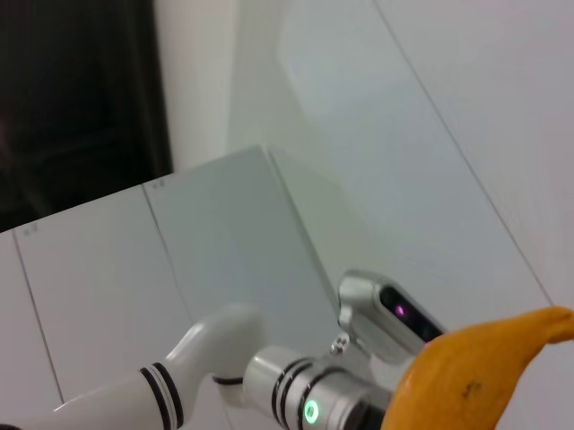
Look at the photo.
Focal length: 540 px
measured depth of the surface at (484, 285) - 78cm.
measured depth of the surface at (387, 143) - 88cm.
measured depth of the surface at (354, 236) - 116cm.
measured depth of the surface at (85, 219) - 149cm.
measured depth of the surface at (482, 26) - 59cm.
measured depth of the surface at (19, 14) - 305cm.
